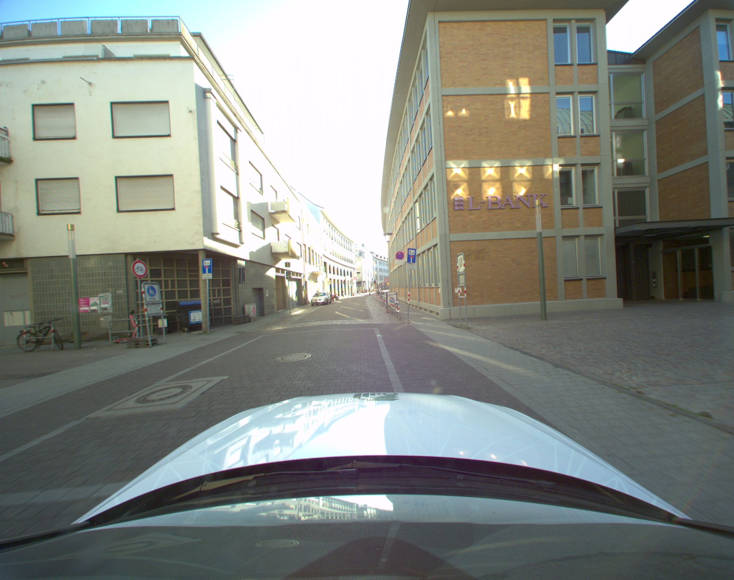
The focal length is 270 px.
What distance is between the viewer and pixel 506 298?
12364mm

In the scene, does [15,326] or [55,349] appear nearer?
[55,349]

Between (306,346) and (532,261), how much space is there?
10.7 meters

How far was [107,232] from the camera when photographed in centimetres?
1165

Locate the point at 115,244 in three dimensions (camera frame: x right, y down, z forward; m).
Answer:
(-10.86, -1.83, 11.65)

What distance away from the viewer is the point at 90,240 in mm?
11627

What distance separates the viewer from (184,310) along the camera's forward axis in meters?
12.4

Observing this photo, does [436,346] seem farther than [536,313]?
No

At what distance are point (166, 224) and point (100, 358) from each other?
242 inches

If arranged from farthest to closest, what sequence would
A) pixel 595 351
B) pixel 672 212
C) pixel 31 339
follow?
pixel 672 212 → pixel 31 339 → pixel 595 351

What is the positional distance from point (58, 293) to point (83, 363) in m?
7.27

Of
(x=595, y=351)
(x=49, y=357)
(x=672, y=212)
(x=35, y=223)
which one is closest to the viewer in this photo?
(x=595, y=351)

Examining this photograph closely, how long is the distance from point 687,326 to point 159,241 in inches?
723

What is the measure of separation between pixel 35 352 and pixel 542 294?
792 inches

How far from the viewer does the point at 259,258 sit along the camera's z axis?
59.5ft

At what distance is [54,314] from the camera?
1169 cm

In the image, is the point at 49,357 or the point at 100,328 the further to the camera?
the point at 100,328

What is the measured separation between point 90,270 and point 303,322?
9.11m

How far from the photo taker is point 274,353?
21.9 ft

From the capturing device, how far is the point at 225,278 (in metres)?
14.7

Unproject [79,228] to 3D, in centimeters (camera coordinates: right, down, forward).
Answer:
(-1223, -249, 1150)

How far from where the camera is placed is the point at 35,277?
11635mm

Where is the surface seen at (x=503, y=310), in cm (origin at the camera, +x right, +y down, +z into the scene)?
(577, 95, 1209)
